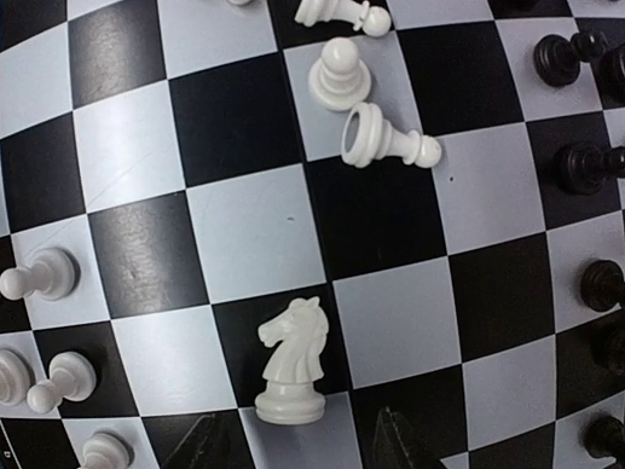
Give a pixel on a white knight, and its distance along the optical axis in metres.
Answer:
(291, 358), 0.098 metres

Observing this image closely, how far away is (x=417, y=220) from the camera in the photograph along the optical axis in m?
0.105

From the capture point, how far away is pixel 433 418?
10.9 cm

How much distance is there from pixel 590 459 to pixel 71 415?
0.179 metres

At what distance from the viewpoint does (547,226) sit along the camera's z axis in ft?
0.344

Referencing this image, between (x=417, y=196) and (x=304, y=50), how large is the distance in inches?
1.93

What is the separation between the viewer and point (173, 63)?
0.337 feet

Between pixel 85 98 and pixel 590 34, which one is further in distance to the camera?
pixel 85 98

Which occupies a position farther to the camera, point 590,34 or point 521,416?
point 521,416

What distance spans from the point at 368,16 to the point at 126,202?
8.1 centimetres

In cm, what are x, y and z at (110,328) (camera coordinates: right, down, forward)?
(-5.8, 2.7, 10.7)

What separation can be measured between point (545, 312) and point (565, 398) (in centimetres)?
3.2

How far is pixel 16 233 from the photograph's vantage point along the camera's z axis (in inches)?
4.16

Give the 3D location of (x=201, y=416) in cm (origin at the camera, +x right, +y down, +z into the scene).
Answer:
(-3.2, 5.3, 10.9)

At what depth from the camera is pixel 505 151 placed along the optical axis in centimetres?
10.4

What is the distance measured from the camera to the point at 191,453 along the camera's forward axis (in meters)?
0.074

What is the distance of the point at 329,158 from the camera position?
0.104 metres
